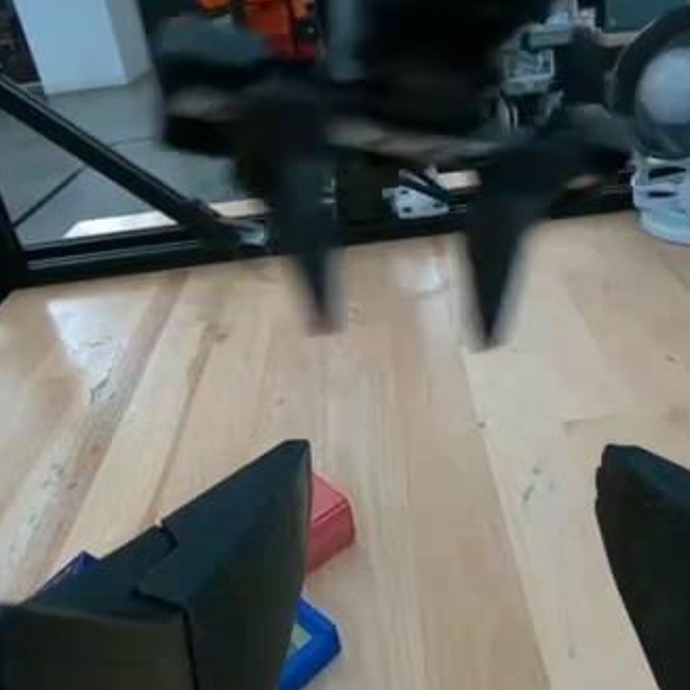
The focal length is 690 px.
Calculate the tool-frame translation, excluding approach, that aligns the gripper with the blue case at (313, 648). Shift 4.0 centimeters left and 16.1 centimeters down.
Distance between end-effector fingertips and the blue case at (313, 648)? 20.7 centimeters, roughly.
